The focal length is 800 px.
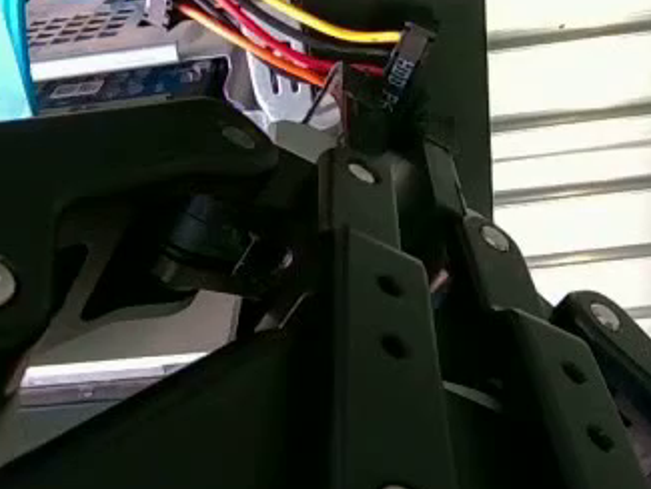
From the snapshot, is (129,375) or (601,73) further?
(601,73)

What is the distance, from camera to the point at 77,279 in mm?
100

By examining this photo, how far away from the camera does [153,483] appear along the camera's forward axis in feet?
0.222

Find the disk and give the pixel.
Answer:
[123, 85]

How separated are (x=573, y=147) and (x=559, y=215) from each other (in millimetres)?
38

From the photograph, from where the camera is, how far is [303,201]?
0.394ft

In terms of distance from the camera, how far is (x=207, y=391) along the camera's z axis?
0.079 meters

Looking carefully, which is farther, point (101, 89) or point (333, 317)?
point (101, 89)

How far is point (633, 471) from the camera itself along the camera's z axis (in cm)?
8.4

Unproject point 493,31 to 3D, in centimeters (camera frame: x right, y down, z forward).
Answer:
(7.4, -9.4, 34.3)

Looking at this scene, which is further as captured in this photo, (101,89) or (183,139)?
(101,89)

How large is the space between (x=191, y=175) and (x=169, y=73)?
0.318 ft

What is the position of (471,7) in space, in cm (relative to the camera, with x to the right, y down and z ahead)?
(2.9, -4.8, 15.7)

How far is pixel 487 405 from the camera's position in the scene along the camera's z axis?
0.317 ft

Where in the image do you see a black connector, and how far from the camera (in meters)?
[409,53], 0.149 meters

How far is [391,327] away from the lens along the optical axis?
8.7cm

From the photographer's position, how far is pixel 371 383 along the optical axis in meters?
0.079

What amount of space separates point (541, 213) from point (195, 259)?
308 millimetres

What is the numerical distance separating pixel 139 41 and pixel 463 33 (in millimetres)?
84
